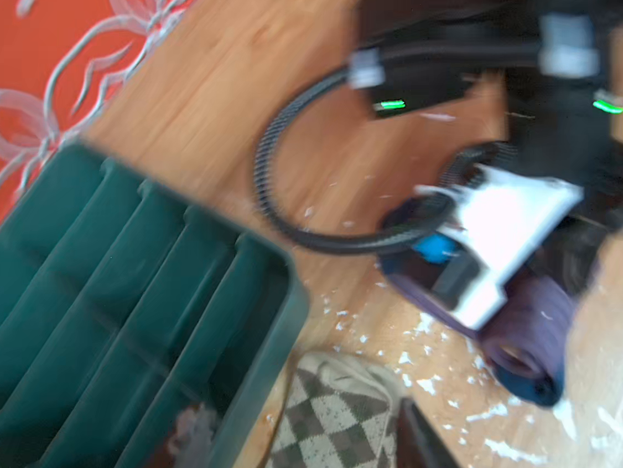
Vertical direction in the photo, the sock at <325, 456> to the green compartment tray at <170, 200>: up.
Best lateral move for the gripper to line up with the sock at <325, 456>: right.
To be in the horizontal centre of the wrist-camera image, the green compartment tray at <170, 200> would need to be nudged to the right.
